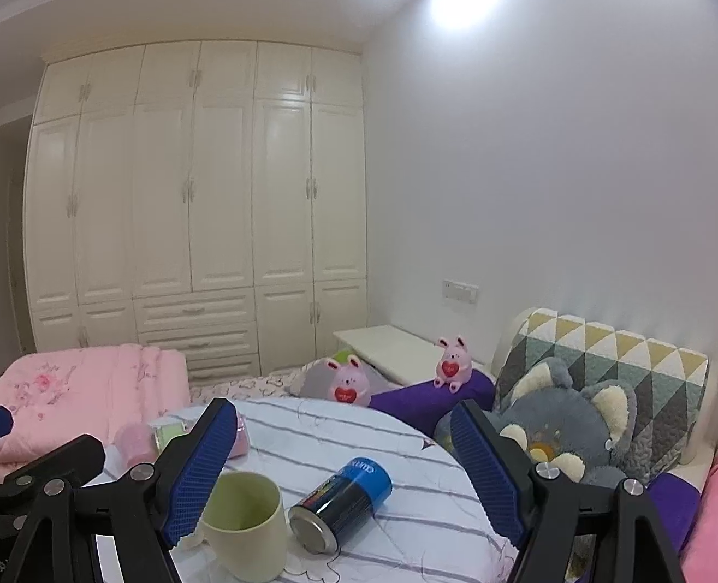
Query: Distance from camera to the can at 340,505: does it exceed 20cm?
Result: yes
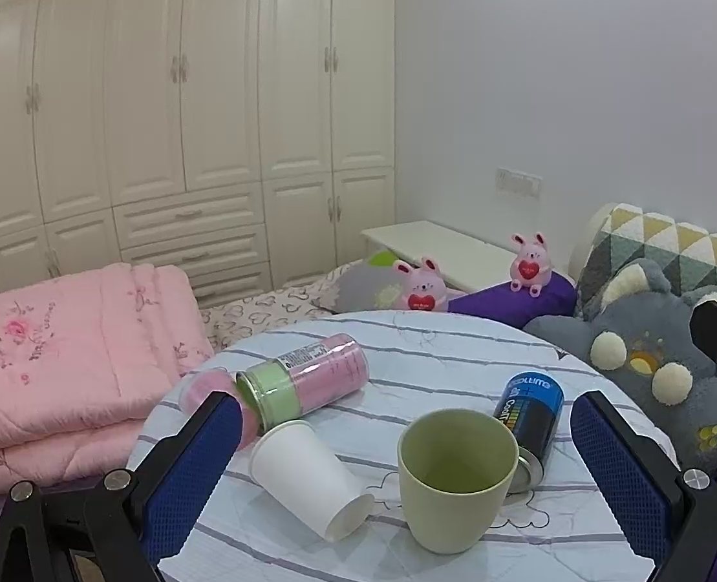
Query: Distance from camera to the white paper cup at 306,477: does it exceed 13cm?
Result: yes
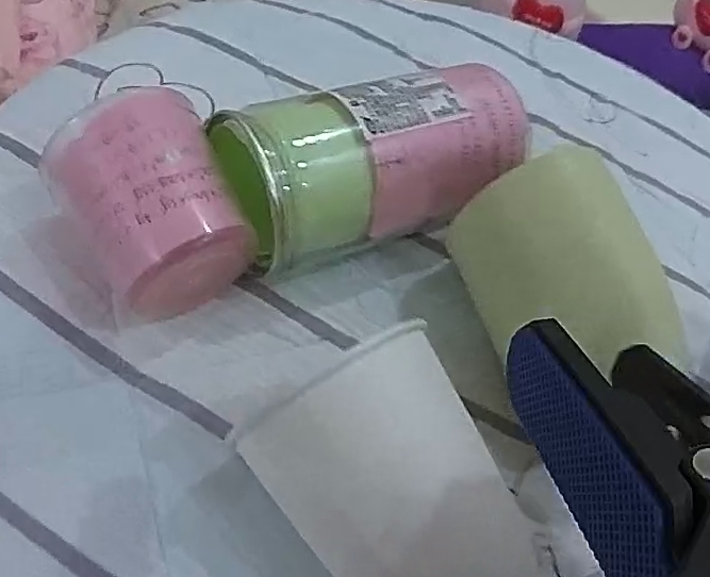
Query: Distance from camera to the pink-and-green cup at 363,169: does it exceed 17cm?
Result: yes
